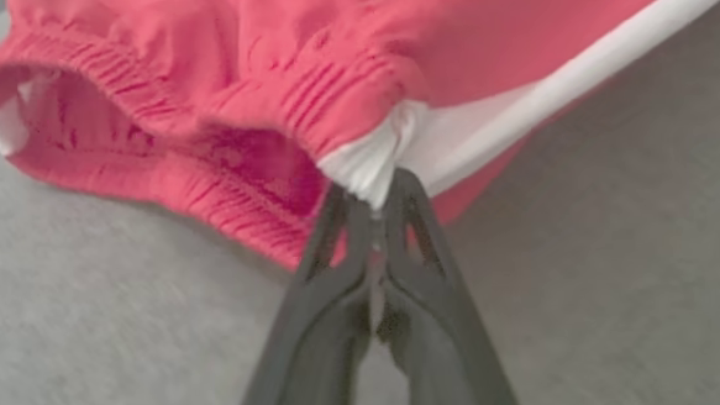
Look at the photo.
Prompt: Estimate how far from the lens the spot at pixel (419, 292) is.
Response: 8.0 cm.

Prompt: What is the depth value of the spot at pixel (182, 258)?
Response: 19.6 cm.

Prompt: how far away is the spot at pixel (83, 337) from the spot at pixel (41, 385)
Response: 1.6 cm.

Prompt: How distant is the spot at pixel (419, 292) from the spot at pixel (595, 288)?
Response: 11.6 cm.

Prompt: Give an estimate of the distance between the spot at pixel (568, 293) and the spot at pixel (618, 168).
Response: 5.1 cm.

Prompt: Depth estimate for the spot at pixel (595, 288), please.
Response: 17.7 cm.

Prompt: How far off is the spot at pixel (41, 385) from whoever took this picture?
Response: 17.7 cm.

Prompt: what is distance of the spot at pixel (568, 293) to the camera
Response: 17.7 cm.

